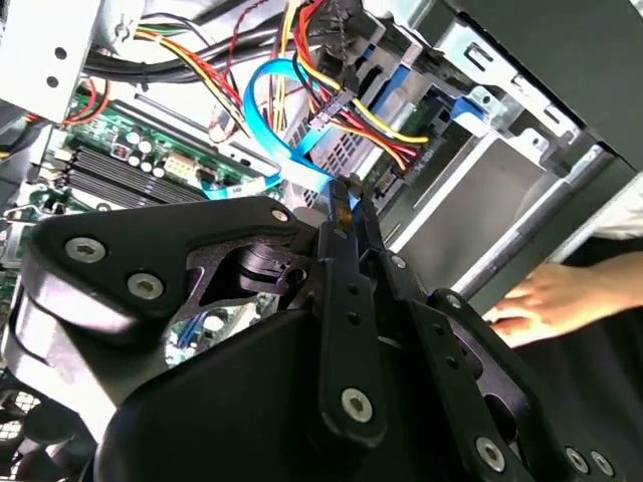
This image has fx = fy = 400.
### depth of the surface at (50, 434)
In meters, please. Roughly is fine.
Approximately 0.29 meters.

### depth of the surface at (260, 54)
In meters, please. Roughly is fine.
Approximately 0.22 meters.

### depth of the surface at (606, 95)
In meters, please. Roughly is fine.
Approximately 0.15 meters.

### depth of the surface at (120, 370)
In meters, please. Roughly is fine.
Approximately 0.07 meters.

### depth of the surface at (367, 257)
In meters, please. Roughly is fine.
Approximately 0.13 meters.

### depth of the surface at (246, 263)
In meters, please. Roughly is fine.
Approximately 0.11 meters.

